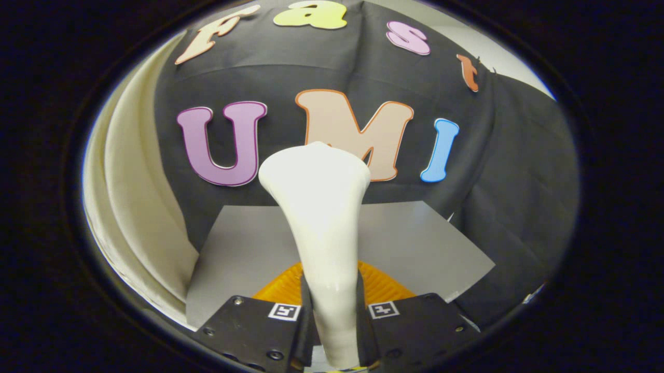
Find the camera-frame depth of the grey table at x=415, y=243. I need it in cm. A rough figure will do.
Approximately 30 cm
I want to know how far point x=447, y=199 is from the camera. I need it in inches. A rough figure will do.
Approximately 26 in
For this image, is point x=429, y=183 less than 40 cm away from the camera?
No
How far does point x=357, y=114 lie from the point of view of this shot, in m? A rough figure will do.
Approximately 0.39 m
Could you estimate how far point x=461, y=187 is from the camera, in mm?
Approximately 638 mm
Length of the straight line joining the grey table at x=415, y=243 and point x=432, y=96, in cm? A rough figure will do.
Approximately 51 cm
